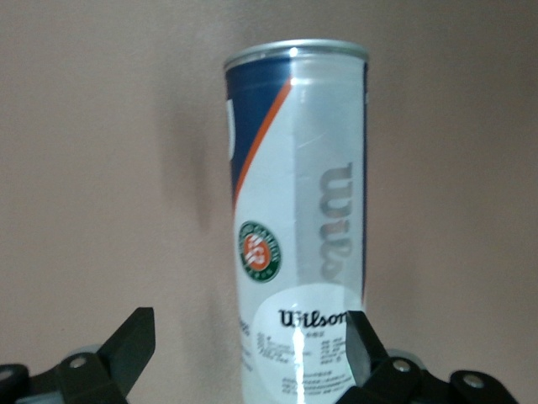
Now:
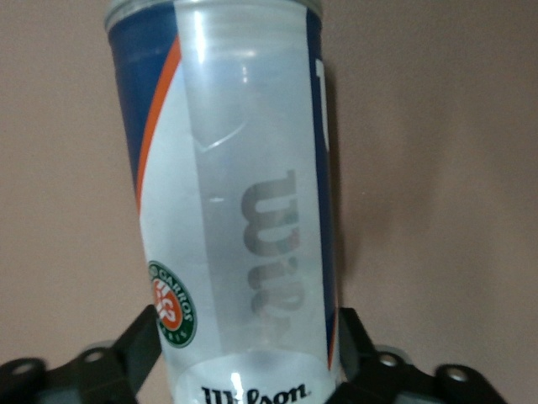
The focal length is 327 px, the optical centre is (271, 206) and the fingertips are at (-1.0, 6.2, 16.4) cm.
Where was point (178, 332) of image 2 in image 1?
[264, 271]
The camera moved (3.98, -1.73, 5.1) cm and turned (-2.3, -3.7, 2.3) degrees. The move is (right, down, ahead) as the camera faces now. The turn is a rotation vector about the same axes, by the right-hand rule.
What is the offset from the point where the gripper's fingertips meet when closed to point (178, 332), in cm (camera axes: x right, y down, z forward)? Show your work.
Same point in image 1: (264, 271)
Lens distortion: small
With the camera's turn undone = (264, 271) rotated by (2.3, 3.7, -2.3) degrees = (287, 257)
Shift in x = 287 - 178 = 109 px
Pixels from centre = 287 - 271 = 16 px
Depth = (focal length · move right - pixels from centre · move ahead) / shift = (327 · 3.98 - 16 · 5.1) / 109 = (1301.46 - 81.6) / 109 = 1219.86 / 109 = 11.2 cm
Right of the camera = (x - centre x) · depth / focal length = (178 - 271) · 11.2 / 327 = -3.2 cm
Down from the camera = (y - centre y) · depth / focal length = (332 - 206) · 11.2 / 327 = 4.3 cm
From the fingertips = (right, down, depth) - fingertips = (-3.2, 4.3, 11.2) - (-1.0, 6.2, 16.4) = (-2.2, -1.9, -5.2) cm
Between the fingers? no
